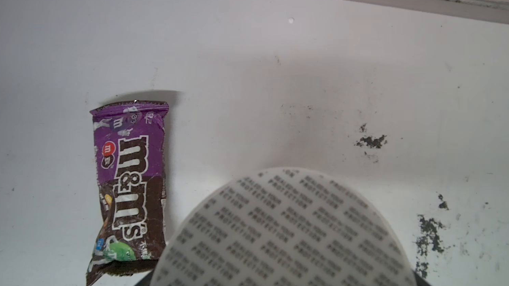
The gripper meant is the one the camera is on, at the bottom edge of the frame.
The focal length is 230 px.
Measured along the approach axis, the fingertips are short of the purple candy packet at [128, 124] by 105mm.
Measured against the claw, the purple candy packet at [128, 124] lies left.
